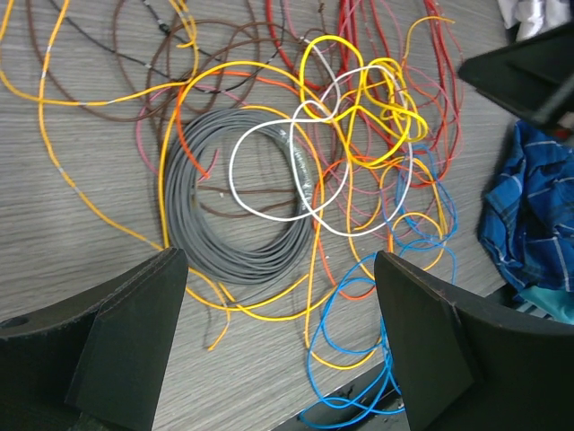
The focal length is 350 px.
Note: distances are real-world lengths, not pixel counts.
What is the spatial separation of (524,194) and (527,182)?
1.7 centimetres

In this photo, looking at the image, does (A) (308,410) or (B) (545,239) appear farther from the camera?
(B) (545,239)

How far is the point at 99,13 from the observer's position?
0.662 ft

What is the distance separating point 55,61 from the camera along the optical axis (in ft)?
0.616

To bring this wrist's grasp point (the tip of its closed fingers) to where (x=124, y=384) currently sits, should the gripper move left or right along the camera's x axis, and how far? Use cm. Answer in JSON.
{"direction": "left", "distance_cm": 4.0}

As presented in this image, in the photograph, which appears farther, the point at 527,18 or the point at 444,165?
the point at 527,18

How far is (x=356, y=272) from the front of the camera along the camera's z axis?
1.024 feet

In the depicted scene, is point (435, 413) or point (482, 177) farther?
point (482, 177)

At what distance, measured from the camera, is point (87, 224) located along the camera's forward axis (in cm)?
19.2

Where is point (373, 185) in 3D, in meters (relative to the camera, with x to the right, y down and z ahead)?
(0.081, -0.030, 0.332)

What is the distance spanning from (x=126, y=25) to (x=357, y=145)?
20.3 cm

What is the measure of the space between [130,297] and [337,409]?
10.10 inches

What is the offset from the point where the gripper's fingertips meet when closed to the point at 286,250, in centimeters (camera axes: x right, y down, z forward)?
(0.2, 0.6, 10.9)

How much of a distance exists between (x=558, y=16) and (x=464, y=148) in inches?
9.84

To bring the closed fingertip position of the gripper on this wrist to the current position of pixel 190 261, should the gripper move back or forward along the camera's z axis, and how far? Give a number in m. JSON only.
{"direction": "forward", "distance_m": 0.070}

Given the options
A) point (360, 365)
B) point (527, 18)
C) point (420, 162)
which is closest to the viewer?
point (360, 365)

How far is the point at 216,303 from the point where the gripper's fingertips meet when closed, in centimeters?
10.2

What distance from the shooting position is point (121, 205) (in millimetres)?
203

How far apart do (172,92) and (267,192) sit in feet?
0.306

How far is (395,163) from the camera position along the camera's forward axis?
1.132 ft

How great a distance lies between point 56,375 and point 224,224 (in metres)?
0.177

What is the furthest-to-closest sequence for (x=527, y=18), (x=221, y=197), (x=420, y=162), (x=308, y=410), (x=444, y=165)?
(x=527, y=18) > (x=444, y=165) > (x=420, y=162) > (x=308, y=410) > (x=221, y=197)

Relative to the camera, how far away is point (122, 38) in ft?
0.685

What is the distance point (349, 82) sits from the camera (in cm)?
31.7

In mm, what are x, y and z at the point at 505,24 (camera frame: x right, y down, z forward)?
(334, -296, 535)

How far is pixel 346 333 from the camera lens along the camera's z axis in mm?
301

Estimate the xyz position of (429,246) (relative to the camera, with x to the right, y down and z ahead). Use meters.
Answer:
(0.152, 0.031, 0.379)
